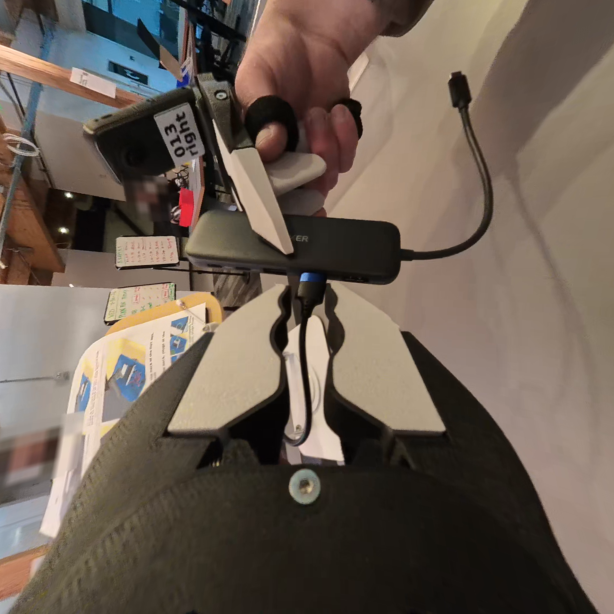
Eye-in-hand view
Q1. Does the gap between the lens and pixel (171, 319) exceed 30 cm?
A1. Yes.

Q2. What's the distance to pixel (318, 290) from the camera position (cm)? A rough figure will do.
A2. 13 cm.

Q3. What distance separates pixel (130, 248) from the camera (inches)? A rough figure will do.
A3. 60 in.

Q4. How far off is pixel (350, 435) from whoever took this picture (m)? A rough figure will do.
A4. 0.07 m.

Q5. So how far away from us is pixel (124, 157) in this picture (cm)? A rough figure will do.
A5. 19 cm.

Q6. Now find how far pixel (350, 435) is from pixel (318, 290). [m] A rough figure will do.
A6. 0.08 m.

